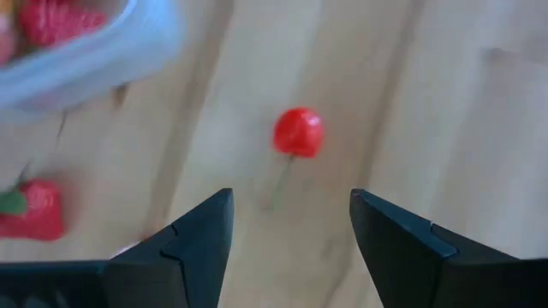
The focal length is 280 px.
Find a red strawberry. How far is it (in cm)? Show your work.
Pixel: (38, 225)
Endpoints: (32, 180), (32, 238)
Apparent size = 238 - 180 = 58 px
Real size: about 3.1 cm
Distance from the camera = focal length * real size / apparent size = 280 * 3.1 / 58 = 15.0 cm
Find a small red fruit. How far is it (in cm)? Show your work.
Pixel: (300, 129)
Endpoints: (275, 127), (323, 135)
Apparent size = sqrt((323 - 275)^2 + (135 - 127)^2) = 49 px
Real size: about 2.5 cm
Distance from the camera = focal length * real size / apparent size = 280 * 2.5 / 49 = 14.3 cm
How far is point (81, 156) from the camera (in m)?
0.156
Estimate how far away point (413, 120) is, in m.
0.142
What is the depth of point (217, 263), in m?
0.082
